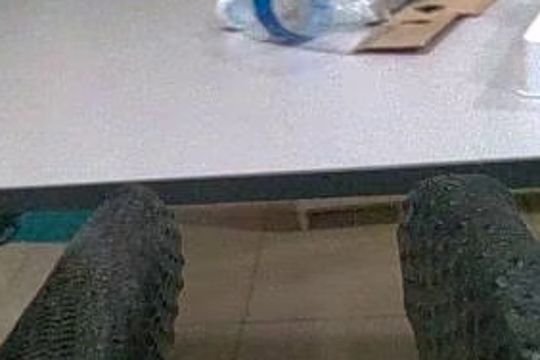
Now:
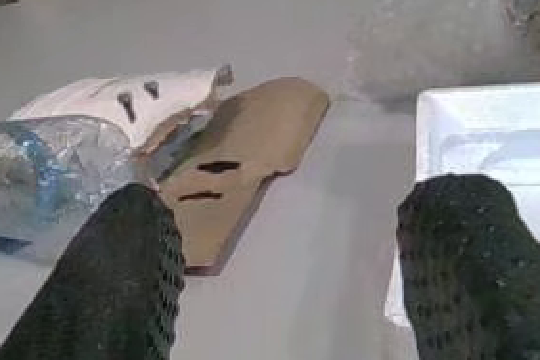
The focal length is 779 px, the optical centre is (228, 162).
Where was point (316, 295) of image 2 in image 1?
[486, 60]
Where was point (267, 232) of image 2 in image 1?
[458, 39]
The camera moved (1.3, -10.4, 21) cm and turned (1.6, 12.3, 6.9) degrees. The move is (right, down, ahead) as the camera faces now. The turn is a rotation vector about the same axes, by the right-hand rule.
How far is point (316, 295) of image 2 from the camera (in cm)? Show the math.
In image 1: (486, 60)
Lens distortion: small
Without the rotation = (486, 60) rotated by (-1.6, -12.3, -6.9) degrees = (298, 67)
Parallax in y = 67 - 295 = -228 px
Pixels from centre = 67 - 162 = -95 px
Depth = (focal length * move down - pixels from centre * move ahead) / parallax = (779 * (-10.4) - (-95) * 21) / (-228) = (-8101.6 - (-1995)) / (-228) = -6106.6 / (-228) = 26.8 cm
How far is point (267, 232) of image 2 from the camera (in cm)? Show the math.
In image 1: (458, 39)
Lens distortion: small
Without the rotation = (458, 39) rotated by (-1.6, -12.3, -6.9) degrees = (270, 50)
Parallax in y = 50 - 232 = -182 px
Pixels from centre = 50 - 162 = -112 px
Depth = (focal length * move down - pixels from centre * move ahead) / parallax = (779 * (-10.4) - (-112) * 21) / (-182) = (-8101.6 - (-2352)) / (-182) = -5749.6 / (-182) = 31.6 cm
